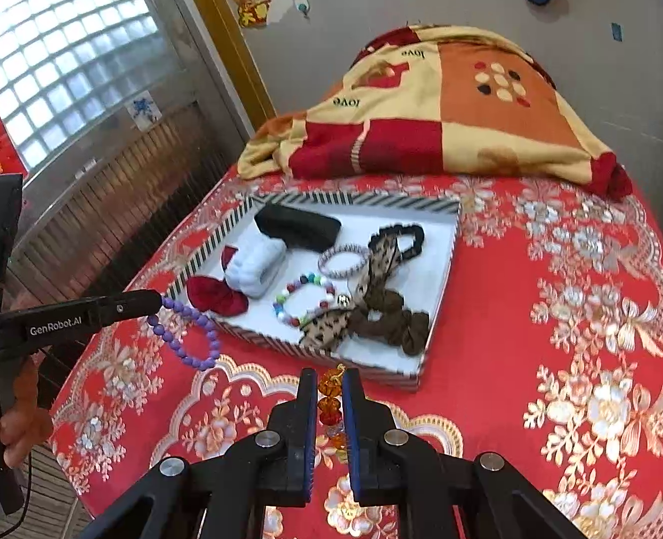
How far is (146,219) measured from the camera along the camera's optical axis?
0.629 m

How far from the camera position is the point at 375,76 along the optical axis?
573 millimetres

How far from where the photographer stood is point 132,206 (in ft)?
1.940

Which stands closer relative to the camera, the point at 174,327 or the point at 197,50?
the point at 174,327

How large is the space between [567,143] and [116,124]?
0.864 metres

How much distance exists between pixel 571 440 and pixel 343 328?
9.03 inches

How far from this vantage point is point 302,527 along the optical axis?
0.577ft

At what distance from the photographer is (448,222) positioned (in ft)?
1.188

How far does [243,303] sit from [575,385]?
1.180 feet

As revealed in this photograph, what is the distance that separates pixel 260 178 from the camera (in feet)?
2.033

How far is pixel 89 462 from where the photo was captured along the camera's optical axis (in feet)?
0.814

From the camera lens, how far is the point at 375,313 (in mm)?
296

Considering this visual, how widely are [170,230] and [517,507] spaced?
80.0 cm

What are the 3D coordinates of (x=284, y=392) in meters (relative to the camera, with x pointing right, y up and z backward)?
(-0.043, -0.113, -0.268)

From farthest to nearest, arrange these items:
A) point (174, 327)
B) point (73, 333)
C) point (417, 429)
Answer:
point (174, 327) > point (417, 429) > point (73, 333)

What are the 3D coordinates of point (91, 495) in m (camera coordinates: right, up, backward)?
(-0.294, -0.266, -0.212)

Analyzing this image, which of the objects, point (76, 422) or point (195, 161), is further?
point (195, 161)

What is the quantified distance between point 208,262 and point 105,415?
26.9cm

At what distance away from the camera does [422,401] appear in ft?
0.753

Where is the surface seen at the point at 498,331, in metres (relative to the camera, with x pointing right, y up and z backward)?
(0.155, -0.054, -0.253)

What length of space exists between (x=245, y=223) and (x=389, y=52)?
0.539 meters

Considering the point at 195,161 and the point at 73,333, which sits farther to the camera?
the point at 195,161

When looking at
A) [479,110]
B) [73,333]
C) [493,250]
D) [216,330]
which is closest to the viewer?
[73,333]
